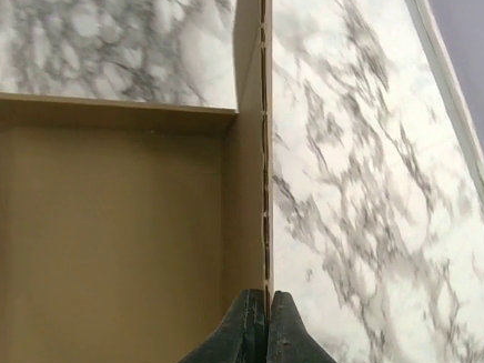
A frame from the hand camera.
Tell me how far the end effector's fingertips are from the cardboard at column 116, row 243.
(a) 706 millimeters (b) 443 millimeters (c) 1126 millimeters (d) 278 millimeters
(d) 278 millimeters
